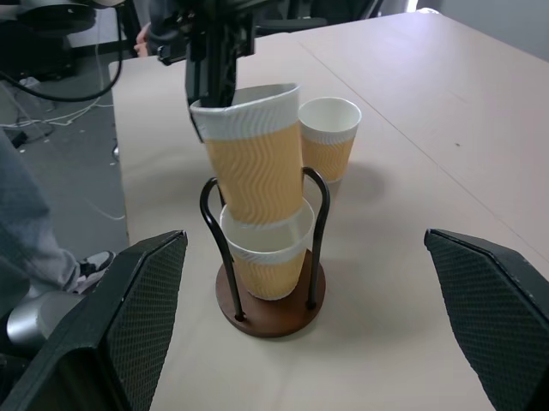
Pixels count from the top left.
1. I'd like the distance from the camera to the holder at (270, 300). Use m. Format: JSON
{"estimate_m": 0.291}
2. How far from the camera would you say point (243, 349) is (m)? Format: JSON
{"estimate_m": 0.284}
3. Report the depth value at point (346, 354). Use m. Format: JSON
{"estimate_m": 0.277}
4. If I'm looking through this camera, how far away is point (235, 72) (m)? Format: JSON
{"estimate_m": 0.236}
5. I need to know: is point (128, 322) over 0.09 m from the camera? Format: JSON
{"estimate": false}
6. Find the distance between the holder at (270, 300) and point (235, 72). Use m. Format: JSON
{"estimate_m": 0.186}
7. In terms of distance from the camera, does point (147, 247) exceed point (392, 342)? Format: JSON
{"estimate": false}
8. depth from camera for point (499, 207)
Use m. Format: JSON
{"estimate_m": 0.386}
